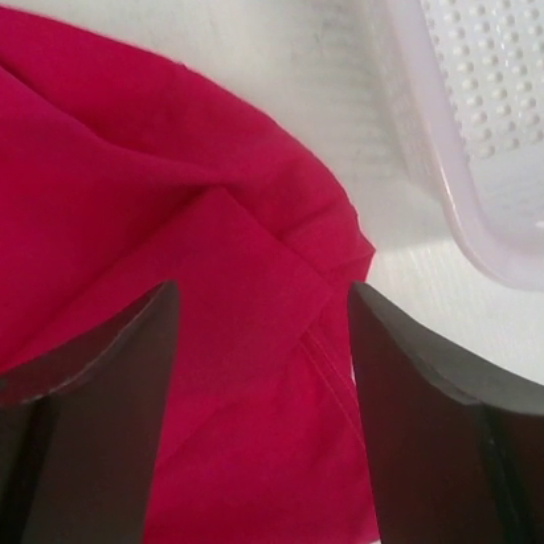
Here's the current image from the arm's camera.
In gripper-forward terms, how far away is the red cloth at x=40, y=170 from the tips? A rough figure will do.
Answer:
0.10 metres
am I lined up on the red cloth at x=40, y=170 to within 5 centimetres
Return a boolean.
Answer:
false
